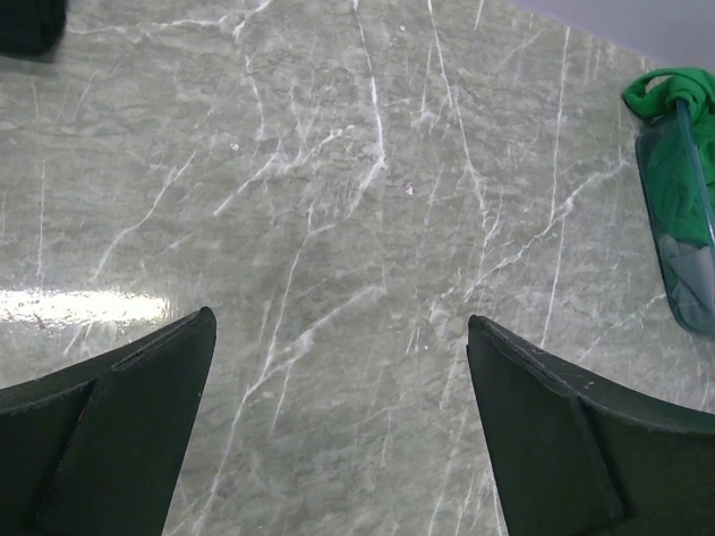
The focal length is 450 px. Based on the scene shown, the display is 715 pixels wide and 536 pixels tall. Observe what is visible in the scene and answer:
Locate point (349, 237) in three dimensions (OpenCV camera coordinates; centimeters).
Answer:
(-0.8, -2.9, 41.9)

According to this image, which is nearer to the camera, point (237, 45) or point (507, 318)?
point (237, 45)

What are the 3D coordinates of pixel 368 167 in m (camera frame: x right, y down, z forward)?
(0.011, -0.101, 0.444)

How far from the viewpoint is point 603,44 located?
2.144 ft

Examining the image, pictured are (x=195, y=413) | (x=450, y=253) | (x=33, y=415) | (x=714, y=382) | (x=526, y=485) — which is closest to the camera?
(x=33, y=415)

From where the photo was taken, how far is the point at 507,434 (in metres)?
0.111

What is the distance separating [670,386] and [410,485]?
1.302ft

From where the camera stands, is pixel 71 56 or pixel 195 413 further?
pixel 71 56

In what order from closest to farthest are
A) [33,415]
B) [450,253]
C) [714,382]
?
[33,415] < [450,253] < [714,382]

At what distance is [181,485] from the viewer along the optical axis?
0.323 m

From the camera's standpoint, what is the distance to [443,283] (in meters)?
0.453

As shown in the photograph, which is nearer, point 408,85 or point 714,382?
point 408,85

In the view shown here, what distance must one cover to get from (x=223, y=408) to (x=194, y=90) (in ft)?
0.890

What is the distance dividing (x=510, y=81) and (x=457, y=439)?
0.430 metres

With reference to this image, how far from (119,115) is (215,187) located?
0.307 feet

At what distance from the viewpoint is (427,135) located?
48.2 cm

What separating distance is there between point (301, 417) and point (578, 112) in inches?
20.98

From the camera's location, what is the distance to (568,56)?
0.612 meters

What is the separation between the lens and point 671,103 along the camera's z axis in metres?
0.583

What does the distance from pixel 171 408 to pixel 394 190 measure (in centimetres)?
36.4

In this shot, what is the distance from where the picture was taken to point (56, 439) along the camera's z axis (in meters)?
0.073

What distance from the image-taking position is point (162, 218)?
0.354 metres

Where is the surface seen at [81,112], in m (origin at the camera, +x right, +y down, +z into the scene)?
(-0.217, -0.122, 0.345)
